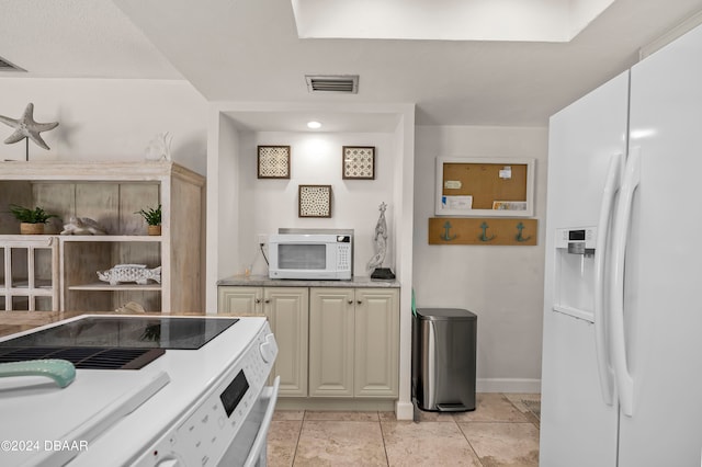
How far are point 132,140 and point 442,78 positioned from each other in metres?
2.42

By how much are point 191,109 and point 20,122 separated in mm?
1150

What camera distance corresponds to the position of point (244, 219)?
3.29 metres

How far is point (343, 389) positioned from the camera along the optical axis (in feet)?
9.14

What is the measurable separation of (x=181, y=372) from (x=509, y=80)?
2332 mm

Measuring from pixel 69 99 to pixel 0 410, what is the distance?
3.33 metres

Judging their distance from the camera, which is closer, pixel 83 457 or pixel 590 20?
pixel 83 457

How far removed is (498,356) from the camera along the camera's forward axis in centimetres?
333

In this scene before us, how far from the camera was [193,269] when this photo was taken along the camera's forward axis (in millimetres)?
2947

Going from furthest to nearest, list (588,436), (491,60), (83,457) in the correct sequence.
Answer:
(491,60) > (588,436) > (83,457)

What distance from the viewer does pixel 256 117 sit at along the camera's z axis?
2906 millimetres

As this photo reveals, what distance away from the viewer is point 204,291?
10.4 feet

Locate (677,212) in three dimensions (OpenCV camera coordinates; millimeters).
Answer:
(830, -54, 1002)

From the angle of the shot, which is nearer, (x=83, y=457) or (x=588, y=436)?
(x=83, y=457)

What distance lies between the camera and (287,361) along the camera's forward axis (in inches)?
109

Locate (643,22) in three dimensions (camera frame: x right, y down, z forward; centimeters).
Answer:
(126, -91, 170)

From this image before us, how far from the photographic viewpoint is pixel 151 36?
1833 mm

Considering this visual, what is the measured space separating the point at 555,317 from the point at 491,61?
4.44 feet

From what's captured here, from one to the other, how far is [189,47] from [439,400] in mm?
2716

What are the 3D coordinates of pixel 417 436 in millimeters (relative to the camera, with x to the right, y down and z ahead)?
(424, 1300, 2518)

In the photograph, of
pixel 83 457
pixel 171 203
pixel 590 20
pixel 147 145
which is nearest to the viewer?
pixel 83 457

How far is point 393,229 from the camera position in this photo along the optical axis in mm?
3217
